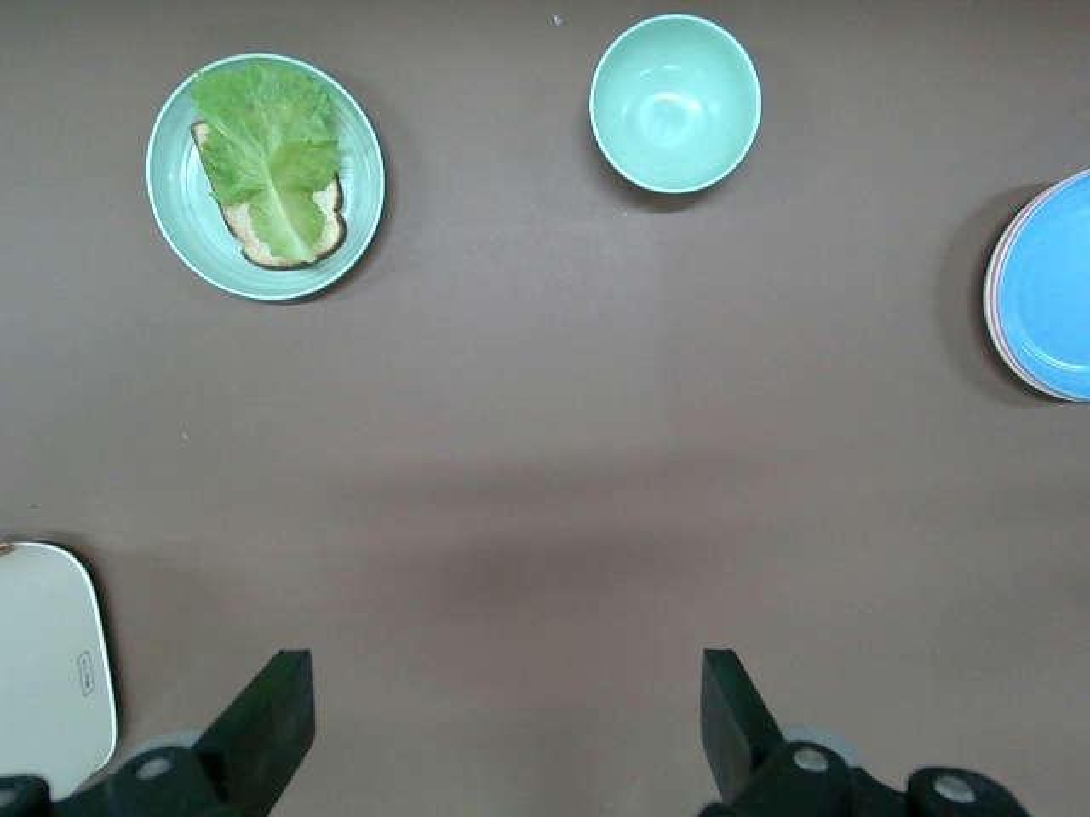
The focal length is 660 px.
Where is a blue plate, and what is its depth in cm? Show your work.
Location: (1043, 293)
Edge pixels: (1043, 199), (1043, 383)
Apparent size = 383 - 199 = 184 px
Actual size ~ 15.6 cm
Depth = focal length * actual size / apparent size = 660 * 15.6 / 184 = 56.0 cm
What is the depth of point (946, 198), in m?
0.571
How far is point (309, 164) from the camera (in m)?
0.545
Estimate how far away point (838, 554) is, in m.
0.614
